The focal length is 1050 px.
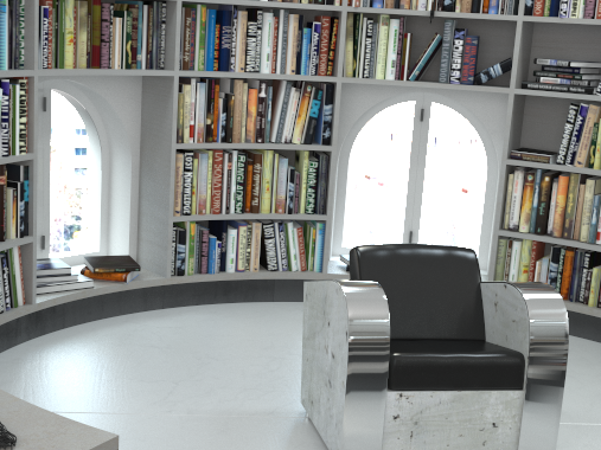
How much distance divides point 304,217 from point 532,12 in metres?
1.64

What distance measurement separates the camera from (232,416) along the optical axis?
4198mm

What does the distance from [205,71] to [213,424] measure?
218cm

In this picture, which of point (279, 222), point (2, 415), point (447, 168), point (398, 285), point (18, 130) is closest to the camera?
point (2, 415)

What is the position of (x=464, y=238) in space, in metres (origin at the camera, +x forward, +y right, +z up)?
(32.03, 4.92, -0.43)

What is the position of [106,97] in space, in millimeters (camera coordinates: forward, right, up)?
(5618, -1042, 681)

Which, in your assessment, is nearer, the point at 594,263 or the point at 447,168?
the point at 594,263

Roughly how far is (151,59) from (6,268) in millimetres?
1384

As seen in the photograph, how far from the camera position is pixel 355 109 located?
6.21m

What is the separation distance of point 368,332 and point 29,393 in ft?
5.05

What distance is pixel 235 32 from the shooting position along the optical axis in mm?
5697

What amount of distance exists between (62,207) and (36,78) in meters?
21.8

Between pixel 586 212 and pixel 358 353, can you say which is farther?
pixel 586 212

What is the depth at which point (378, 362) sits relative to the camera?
3643 mm

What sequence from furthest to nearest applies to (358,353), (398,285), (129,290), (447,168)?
(447,168) > (129,290) > (398,285) > (358,353)

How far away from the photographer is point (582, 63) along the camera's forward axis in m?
5.60

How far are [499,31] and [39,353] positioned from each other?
3.11 meters

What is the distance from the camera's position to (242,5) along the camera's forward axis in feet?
18.8

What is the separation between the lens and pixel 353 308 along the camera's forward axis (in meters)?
3.64

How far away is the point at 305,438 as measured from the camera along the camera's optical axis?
4.02 meters

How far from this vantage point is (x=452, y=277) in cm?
421

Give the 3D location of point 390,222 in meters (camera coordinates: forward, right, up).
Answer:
(31.47, 2.67, 0.08)
